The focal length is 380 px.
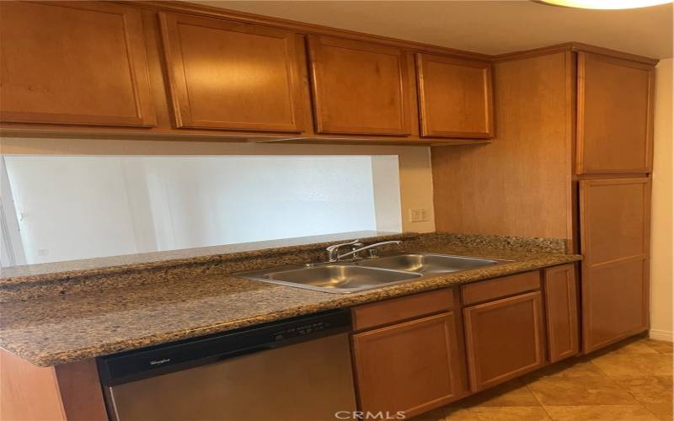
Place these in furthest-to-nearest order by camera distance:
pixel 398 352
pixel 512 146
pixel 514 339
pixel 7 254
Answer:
pixel 7 254 → pixel 512 146 → pixel 514 339 → pixel 398 352

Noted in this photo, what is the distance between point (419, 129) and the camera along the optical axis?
2.20 meters

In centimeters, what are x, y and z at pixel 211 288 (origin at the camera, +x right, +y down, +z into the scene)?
(-59, 36, 175)

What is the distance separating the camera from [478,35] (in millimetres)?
2061

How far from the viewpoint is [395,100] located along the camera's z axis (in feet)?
6.88

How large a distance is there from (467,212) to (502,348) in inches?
38.5

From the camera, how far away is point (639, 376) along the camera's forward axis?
2246 mm

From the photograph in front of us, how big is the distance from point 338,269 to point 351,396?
75 centimetres

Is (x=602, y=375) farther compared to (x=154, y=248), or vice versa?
(x=154, y=248)

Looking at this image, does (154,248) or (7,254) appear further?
(154,248)

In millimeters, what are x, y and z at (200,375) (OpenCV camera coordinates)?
(-473, 569, 1297)

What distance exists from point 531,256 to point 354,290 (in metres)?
1.25

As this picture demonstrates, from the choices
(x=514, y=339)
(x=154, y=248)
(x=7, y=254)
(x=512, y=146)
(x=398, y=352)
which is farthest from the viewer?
(x=154, y=248)

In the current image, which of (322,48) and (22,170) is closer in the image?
(322,48)

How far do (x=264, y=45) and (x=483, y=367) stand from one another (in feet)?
6.36

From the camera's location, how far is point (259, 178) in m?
4.30

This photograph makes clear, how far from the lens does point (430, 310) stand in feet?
5.88

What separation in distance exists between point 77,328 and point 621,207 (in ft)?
9.92

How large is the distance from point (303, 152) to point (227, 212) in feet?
9.65

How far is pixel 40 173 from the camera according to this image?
15.8ft

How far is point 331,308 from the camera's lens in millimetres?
1512

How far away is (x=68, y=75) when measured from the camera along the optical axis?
54.6 inches

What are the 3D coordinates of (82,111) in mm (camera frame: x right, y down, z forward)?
(-954, -372, 1411)
